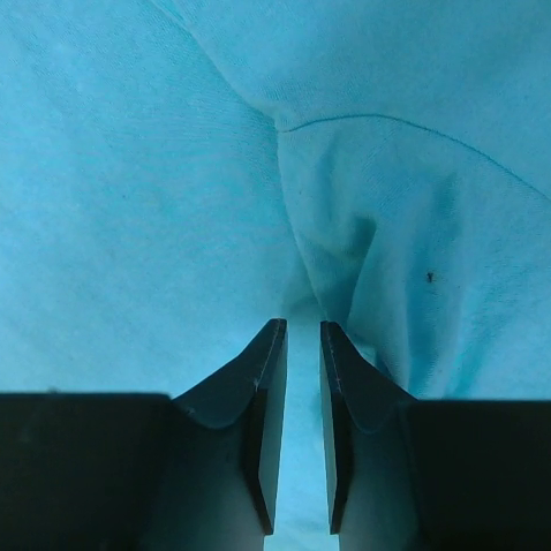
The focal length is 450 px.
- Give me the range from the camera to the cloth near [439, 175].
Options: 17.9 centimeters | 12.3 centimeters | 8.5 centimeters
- 12.3 centimeters
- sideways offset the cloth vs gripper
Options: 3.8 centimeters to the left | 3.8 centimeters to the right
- 3.8 centimeters to the right
